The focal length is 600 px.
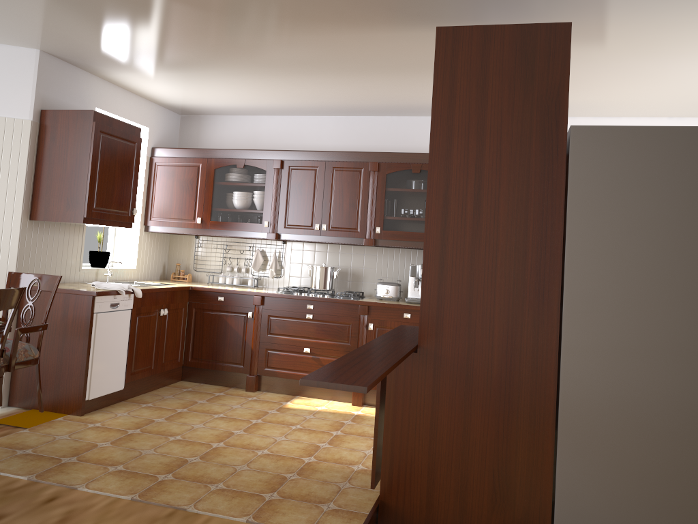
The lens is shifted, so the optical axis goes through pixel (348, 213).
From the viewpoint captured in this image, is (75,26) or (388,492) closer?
(388,492)

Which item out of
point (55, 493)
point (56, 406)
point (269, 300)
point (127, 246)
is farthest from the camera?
point (127, 246)

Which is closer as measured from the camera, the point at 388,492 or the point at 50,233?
the point at 388,492

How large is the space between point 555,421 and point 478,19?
2014mm

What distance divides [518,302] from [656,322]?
0.52 meters

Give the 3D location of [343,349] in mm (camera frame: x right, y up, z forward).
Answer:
(-46, -1079, 4790)

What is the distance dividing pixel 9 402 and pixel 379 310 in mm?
2666

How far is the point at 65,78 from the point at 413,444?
3.63 m

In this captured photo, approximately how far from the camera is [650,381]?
2.33 metres

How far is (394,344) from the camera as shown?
2534 mm

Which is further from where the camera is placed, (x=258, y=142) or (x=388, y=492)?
(x=258, y=142)

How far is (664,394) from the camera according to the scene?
2.31 metres

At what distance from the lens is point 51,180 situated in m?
4.16

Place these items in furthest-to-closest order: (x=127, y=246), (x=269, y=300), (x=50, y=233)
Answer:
1. (x=127, y=246)
2. (x=269, y=300)
3. (x=50, y=233)

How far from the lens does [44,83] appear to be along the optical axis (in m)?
4.26

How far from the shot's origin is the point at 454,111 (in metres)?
2.61

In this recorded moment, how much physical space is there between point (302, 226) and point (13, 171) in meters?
2.17

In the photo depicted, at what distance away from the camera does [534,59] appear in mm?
2540

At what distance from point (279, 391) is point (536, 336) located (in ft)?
9.74

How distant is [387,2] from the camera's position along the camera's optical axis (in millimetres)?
3045

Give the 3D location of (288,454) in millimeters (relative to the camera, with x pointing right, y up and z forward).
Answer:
(-347, -1380, 3463)

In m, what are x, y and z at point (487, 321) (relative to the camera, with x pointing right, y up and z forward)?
(0.57, -0.45, 2.50)

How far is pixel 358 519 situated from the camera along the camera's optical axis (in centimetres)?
266
